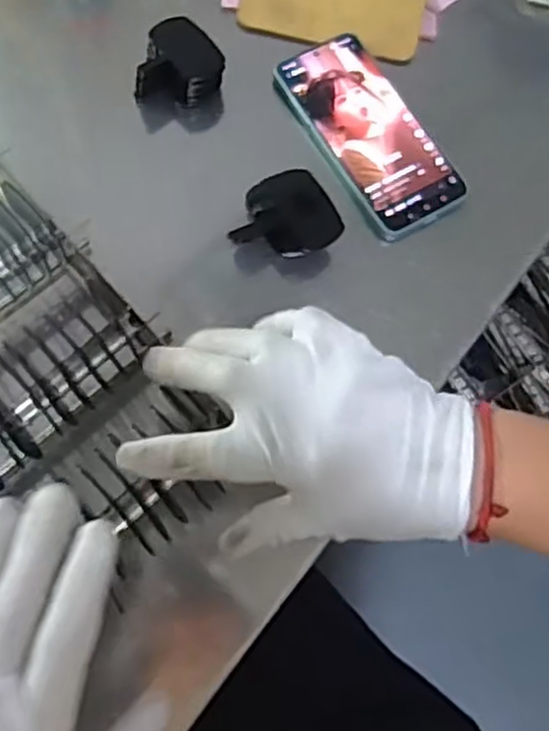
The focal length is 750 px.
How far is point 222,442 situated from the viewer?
0.363m

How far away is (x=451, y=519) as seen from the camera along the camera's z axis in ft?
1.196

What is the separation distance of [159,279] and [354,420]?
705 mm

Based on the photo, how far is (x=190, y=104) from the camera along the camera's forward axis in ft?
1.834

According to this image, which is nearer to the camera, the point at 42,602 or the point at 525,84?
the point at 42,602

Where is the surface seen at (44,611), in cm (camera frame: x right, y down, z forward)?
(-9.4, 9.6, 31.8)

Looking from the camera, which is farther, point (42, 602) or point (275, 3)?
point (275, 3)

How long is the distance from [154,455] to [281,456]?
6.0 cm

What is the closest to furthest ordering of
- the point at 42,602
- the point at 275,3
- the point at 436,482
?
the point at 42,602 → the point at 436,482 → the point at 275,3

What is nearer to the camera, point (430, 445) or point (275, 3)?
point (430, 445)

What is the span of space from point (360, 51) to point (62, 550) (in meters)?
0.416

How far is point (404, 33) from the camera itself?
56.6cm

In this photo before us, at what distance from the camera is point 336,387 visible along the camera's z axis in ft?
1.217

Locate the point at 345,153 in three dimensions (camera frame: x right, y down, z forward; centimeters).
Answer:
(5.1, -15.5, 52.7)

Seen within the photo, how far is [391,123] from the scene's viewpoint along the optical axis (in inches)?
21.19

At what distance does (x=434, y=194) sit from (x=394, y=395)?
0.214m

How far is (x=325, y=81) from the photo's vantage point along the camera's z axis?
542 millimetres

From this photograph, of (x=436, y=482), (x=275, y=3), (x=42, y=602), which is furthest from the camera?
(x=275, y=3)

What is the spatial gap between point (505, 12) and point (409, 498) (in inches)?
18.05

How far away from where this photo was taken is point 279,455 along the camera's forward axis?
0.366 metres

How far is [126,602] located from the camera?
0.530m

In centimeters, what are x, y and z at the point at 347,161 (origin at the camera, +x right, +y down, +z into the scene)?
(5.2, -14.9, 52.6)

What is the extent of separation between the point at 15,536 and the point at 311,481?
0.439 ft
